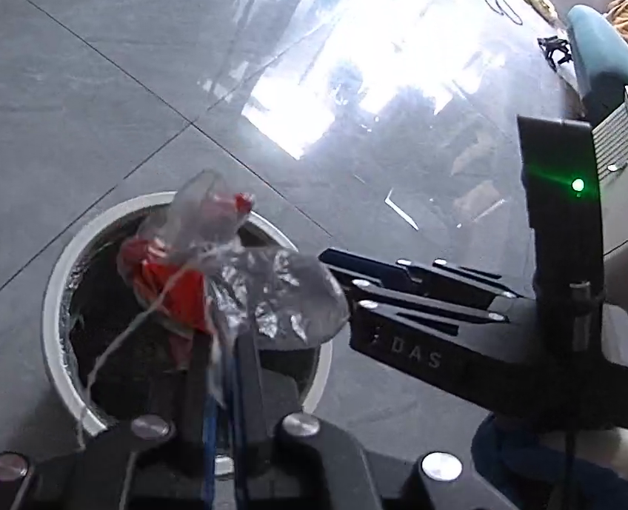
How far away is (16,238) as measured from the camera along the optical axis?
54.5cm

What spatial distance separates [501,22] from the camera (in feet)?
6.63

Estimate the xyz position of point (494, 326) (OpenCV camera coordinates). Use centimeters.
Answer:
(6.8, 2.7, 15.9)

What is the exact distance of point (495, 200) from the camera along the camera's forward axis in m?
1.17

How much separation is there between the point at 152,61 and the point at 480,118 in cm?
101.6

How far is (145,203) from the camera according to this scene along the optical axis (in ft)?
1.25

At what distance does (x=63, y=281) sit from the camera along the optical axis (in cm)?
31.6

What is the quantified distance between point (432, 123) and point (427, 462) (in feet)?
3.97

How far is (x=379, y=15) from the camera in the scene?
1.35 meters

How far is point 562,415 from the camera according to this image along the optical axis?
5.56 inches

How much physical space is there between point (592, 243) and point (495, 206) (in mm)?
1095

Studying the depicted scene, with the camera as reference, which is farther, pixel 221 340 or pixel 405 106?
pixel 405 106

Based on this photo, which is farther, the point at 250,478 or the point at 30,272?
the point at 30,272

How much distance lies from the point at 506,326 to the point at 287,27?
43.51 inches

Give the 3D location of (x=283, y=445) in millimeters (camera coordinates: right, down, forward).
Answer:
(-5, 37, 82)

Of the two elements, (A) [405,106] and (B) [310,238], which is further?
(A) [405,106]

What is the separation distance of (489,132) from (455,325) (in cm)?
133.5

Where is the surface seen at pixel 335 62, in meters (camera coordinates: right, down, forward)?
(0.070, -0.485, 1.089)

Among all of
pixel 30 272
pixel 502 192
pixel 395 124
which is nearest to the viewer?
pixel 30 272

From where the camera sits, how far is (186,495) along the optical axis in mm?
70

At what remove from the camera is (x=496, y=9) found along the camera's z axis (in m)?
2.10

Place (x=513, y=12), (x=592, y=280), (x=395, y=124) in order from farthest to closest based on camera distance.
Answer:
(x=513, y=12) > (x=395, y=124) > (x=592, y=280)

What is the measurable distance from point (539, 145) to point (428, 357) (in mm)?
81
